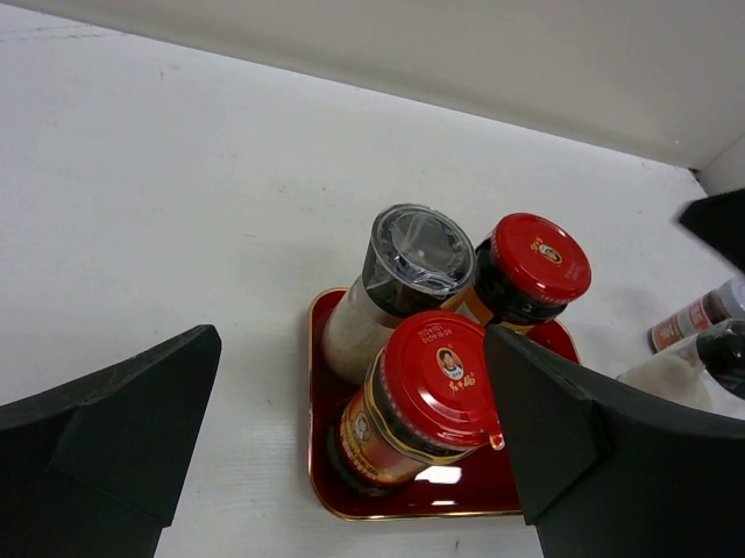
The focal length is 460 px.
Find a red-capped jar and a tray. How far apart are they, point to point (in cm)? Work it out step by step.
Red-capped jar: at (423, 412), depth ~ 18.8 cm
Tray: at (474, 487), depth ~ 31.9 cm
Difference across the image ~ 10.5 cm
Depth difference = 31.9 - 18.8 = 13.1 cm
Distance = sqrt(difference across the image**2 + depth difference**2) = sqrt(10.5**2 + 13.1**2) = 16.8 cm
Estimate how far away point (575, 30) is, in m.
0.568
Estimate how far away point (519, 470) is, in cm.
11.8
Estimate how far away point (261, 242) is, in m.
0.390
